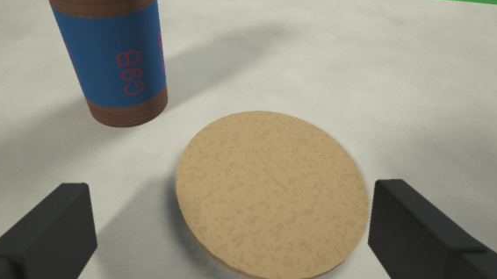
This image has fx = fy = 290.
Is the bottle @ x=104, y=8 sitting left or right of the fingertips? left
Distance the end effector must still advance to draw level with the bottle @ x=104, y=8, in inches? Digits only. 1.0
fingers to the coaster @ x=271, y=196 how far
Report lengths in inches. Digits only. 1.2
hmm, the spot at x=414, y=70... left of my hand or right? right
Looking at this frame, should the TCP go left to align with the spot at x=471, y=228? No
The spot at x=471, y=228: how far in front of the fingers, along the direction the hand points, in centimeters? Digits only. 1.9
